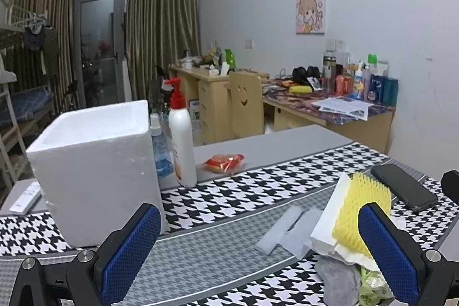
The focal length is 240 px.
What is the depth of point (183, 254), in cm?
27.8
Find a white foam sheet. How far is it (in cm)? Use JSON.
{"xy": [328, 222], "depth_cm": 24.0}
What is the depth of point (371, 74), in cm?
118.0
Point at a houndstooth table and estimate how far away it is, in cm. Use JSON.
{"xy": [219, 299], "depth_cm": 21.8}
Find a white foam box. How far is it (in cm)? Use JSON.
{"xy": [98, 172], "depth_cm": 23.6}
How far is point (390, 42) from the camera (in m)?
1.082
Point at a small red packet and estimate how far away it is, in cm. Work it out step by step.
Location: (224, 163)
Edges: (204, 165), (240, 163)
Size in pixels = √((240 - 204)² + (165 - 163)²) = 36 px
Physical size ≈ 7.7 cm
Distance from the camera = focal length × physical size / size in pixels = 240 × 7.7 / 36 = 51.3 cm
